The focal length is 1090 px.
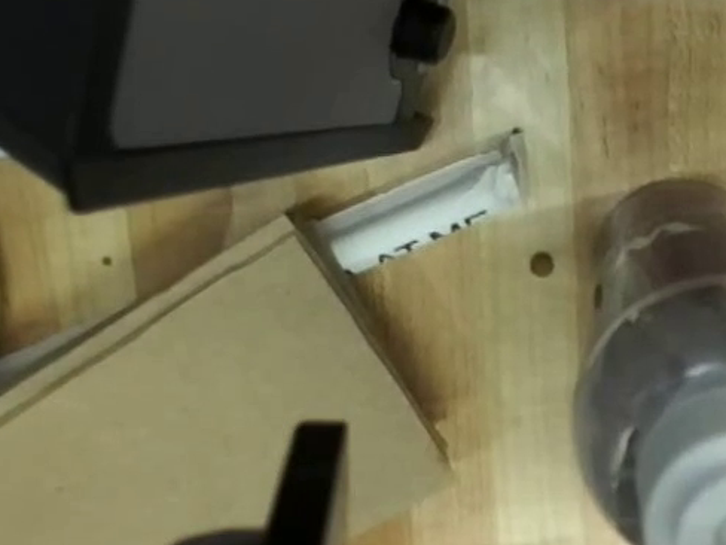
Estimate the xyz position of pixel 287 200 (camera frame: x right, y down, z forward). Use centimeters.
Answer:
(-2.1, -2.0, 31.8)

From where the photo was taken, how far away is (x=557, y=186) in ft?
0.993

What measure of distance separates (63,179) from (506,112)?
0.176 metres

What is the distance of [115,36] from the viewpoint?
14.5 cm

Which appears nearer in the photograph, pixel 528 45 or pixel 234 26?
pixel 234 26

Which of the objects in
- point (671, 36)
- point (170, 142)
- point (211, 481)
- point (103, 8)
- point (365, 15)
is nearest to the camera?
point (103, 8)

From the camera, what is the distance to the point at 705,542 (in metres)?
0.128

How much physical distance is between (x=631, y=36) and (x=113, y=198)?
17.8 cm

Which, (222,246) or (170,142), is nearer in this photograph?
(170,142)

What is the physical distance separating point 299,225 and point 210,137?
0.383 feet

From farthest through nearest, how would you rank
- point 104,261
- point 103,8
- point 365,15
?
point 104,261
point 365,15
point 103,8

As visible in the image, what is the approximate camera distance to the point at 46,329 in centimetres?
34.5

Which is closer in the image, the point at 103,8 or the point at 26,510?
the point at 103,8

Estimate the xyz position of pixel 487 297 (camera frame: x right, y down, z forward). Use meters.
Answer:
(0.036, 0.007, 0.313)

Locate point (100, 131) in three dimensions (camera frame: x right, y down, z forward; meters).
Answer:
(-0.034, -0.018, 0.149)

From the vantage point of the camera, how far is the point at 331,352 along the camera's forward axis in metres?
0.294

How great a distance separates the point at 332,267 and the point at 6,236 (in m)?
0.108

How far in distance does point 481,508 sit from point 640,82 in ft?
0.436

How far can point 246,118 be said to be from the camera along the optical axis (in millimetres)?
186

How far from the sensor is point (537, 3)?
296mm

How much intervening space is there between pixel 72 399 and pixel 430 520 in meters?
0.111

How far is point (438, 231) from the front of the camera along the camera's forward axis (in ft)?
0.979

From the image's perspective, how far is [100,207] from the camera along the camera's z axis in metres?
0.157
